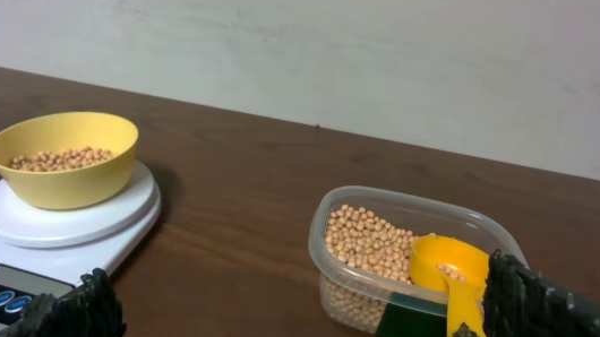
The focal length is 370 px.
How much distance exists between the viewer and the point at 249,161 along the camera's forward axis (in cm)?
49.4

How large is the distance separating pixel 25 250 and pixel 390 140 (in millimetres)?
507

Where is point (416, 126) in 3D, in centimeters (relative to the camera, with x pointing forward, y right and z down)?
(59.9, 18.7, -6.9)

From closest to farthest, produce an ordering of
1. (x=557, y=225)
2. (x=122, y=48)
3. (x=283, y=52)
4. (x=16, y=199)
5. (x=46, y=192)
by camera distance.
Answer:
(x=46, y=192)
(x=16, y=199)
(x=557, y=225)
(x=283, y=52)
(x=122, y=48)

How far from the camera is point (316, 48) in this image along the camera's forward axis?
56.8cm

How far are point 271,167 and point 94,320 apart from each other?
1.333 ft

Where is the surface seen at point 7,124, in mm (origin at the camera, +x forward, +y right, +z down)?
(498, -409, -61)

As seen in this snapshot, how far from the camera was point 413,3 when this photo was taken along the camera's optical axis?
519 millimetres

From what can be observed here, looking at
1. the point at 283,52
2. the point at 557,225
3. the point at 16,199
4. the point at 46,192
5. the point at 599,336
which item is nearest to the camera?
the point at 599,336

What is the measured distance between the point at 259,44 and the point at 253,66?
36 millimetres

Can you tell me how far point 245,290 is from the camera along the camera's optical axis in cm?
30.7

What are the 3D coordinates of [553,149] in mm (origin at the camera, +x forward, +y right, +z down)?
(580, 395, -29)

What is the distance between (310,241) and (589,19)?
0.51 m

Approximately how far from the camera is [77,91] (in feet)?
2.07

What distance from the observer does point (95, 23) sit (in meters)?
0.61

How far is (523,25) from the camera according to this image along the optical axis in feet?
1.67

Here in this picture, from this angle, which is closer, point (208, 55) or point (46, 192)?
point (46, 192)

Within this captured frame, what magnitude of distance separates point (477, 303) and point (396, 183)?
0.906ft

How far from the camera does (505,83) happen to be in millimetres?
548

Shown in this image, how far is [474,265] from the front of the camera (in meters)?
0.29

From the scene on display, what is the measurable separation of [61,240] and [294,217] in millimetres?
217

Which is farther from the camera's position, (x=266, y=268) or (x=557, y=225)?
(x=557, y=225)

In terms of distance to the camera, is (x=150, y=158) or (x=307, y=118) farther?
(x=307, y=118)
